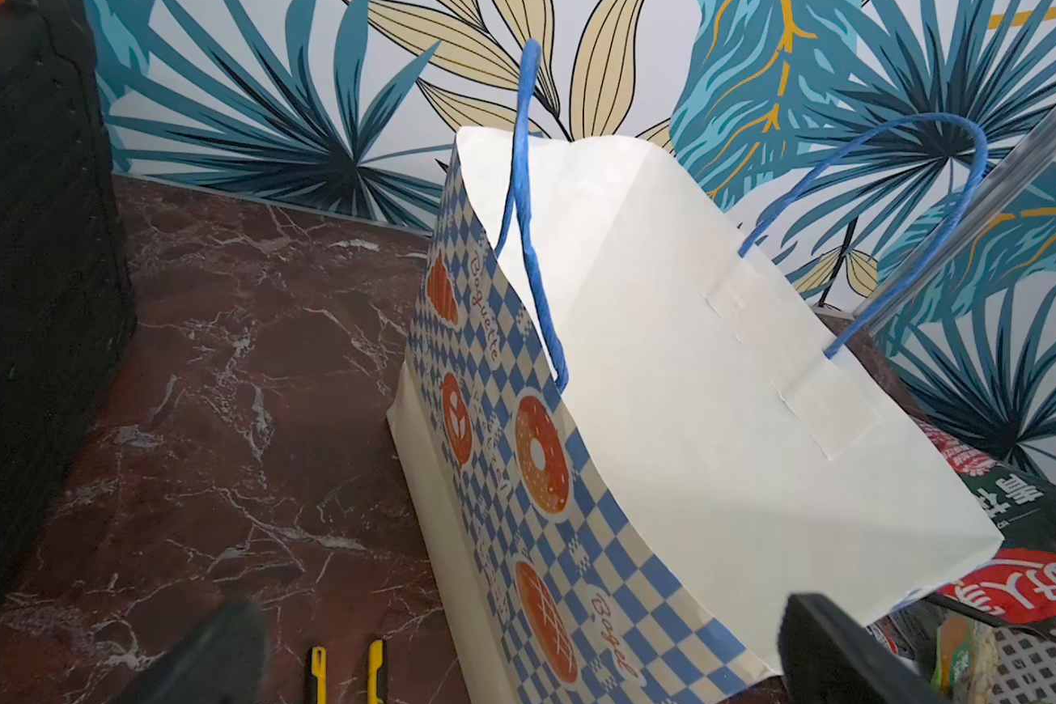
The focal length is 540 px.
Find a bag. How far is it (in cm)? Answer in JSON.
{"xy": [628, 579], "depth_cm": 18.8}
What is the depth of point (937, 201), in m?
0.829
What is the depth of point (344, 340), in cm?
53.3
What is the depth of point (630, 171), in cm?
39.2
